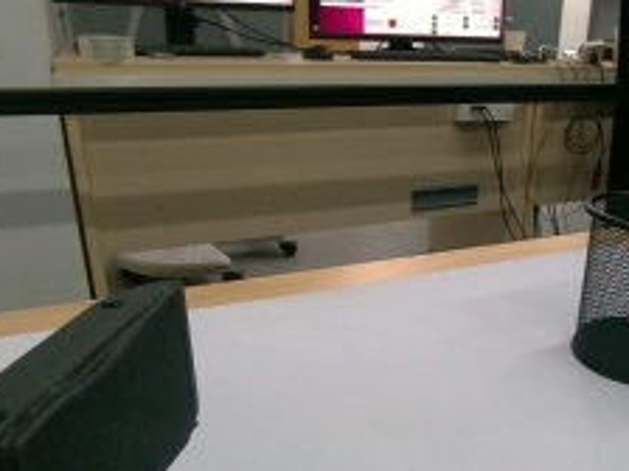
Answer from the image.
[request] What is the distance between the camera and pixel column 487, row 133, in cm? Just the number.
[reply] 165.7
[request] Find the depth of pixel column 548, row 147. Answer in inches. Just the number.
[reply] 68.0
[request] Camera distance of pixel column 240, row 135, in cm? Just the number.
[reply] 148.3
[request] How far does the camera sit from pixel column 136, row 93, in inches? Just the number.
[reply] 43.2
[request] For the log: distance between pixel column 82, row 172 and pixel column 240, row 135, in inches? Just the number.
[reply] 13.4
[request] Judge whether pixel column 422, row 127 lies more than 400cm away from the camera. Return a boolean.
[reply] false
